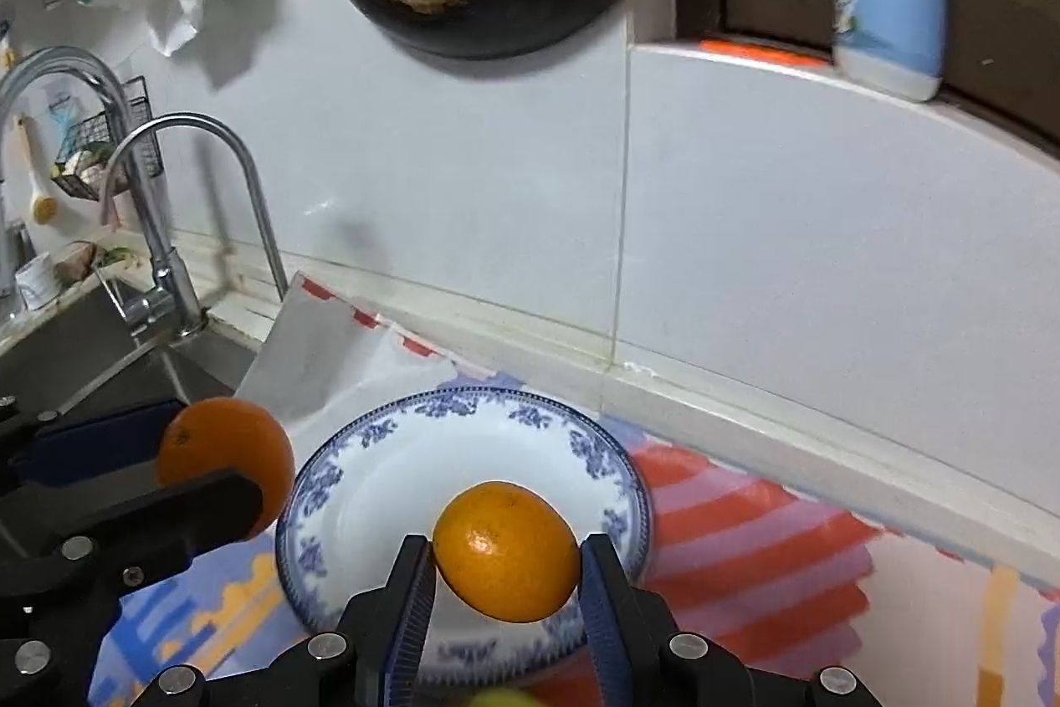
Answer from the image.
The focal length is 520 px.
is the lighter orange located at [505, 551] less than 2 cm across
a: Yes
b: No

b: No

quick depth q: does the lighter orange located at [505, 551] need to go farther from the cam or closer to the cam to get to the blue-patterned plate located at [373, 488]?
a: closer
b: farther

b: farther

